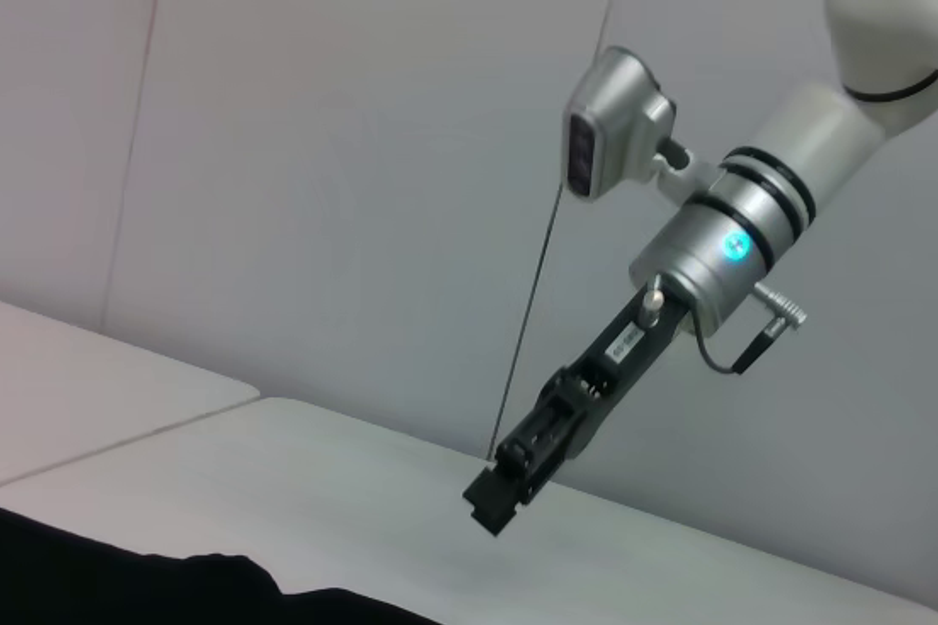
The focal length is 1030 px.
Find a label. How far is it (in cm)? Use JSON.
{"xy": [631, 335], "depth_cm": 50.1}
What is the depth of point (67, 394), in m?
0.733
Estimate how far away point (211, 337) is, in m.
0.894
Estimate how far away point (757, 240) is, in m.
0.515
